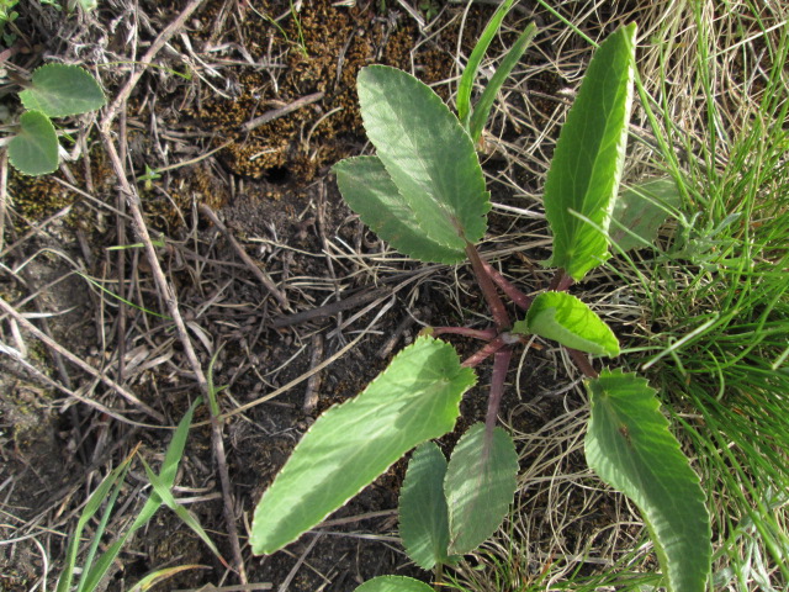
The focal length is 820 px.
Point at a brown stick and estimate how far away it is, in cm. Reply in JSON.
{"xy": [247, 258], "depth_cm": 25.2}
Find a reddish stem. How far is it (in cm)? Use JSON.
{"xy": [488, 289], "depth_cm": 23.6}
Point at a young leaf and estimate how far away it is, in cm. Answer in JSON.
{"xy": [591, 159], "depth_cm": 20.2}
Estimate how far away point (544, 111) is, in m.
0.26
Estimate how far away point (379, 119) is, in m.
0.22
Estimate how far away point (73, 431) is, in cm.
25.0
